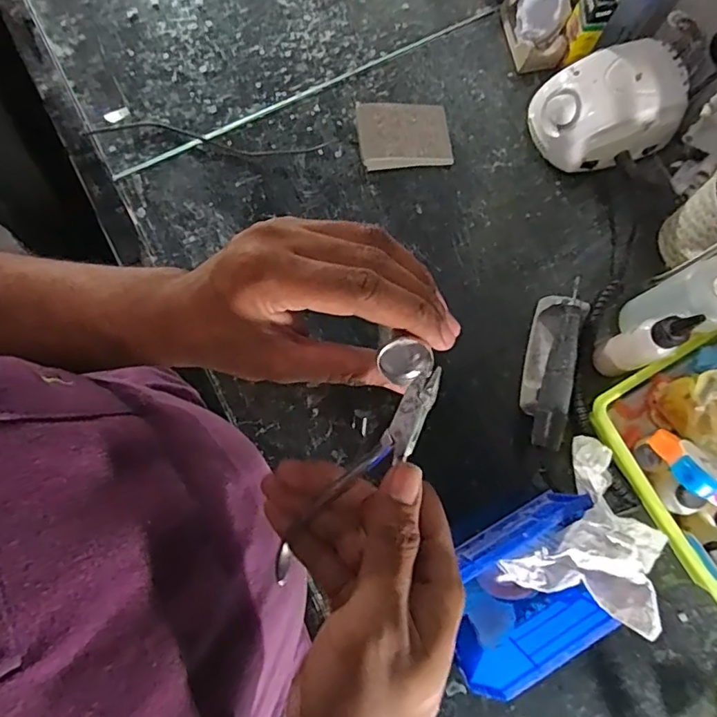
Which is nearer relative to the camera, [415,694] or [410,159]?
[415,694]

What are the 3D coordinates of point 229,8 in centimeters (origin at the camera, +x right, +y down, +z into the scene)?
(-15.4, -41.9, 64.3)

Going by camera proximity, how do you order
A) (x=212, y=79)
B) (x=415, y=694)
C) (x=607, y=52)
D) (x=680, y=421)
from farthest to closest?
(x=212, y=79) → (x=607, y=52) → (x=680, y=421) → (x=415, y=694)

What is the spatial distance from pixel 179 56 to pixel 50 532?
2.022 ft

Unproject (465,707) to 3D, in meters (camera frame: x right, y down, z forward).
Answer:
(0.100, 0.326, 0.502)

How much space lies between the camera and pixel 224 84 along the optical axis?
62.4 cm

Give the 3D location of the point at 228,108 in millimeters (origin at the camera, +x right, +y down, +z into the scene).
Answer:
(-150, -288, 618)

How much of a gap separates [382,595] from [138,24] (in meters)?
0.710

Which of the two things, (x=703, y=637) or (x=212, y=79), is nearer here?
(x=703, y=637)

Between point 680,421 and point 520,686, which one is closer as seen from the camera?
point 520,686

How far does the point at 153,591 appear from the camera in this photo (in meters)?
0.218

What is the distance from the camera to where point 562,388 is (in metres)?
0.518

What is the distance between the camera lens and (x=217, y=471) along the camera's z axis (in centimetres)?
30.7

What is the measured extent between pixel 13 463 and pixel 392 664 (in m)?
0.152

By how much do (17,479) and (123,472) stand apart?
0.178ft

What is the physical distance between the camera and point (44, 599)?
0.562 feet

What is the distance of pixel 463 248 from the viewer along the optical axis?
1.953 feet

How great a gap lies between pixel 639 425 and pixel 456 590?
1.262 feet

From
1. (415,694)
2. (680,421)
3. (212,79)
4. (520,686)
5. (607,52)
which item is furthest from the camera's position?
(212,79)

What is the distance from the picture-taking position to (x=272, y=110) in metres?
0.619

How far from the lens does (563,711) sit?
0.501 metres

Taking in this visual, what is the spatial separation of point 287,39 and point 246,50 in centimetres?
4.9

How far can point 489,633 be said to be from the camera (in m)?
0.485
